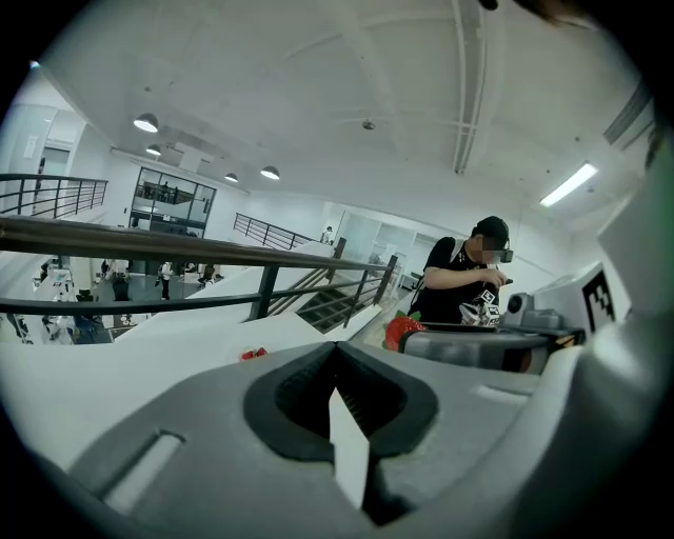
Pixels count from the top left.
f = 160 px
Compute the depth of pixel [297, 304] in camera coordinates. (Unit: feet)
11.2 feet
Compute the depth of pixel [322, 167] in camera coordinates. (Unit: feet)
13.8 feet
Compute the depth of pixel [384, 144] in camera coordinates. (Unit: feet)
10.2 feet
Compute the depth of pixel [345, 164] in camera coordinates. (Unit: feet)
12.8 feet
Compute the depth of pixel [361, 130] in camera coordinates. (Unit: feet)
9.3 feet
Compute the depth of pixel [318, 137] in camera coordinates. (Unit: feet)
11.1 feet
